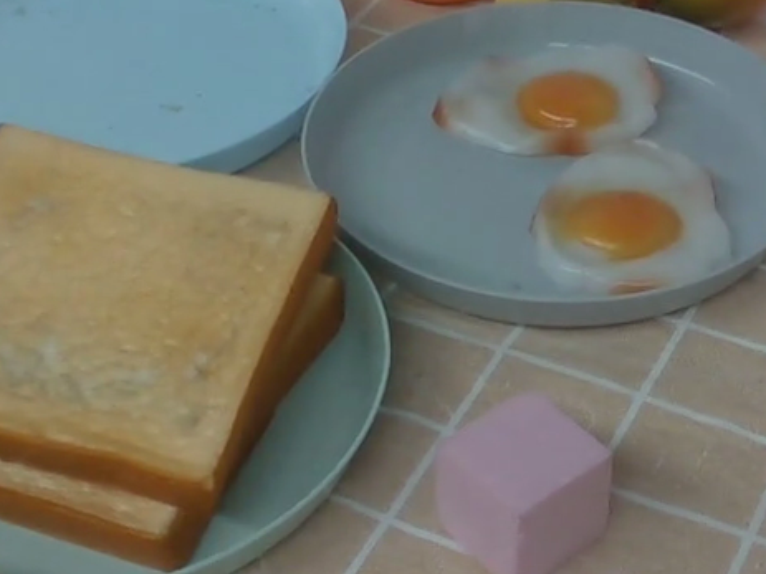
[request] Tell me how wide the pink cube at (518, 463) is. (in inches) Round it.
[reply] Around 2 in.
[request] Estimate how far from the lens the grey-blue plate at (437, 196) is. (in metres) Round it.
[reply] Around 0.54 m.
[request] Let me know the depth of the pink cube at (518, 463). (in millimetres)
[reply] Around 405 mm.
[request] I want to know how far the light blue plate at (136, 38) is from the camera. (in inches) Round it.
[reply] Around 25 in.
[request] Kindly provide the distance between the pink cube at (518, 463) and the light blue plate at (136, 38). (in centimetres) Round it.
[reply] Around 31 cm.
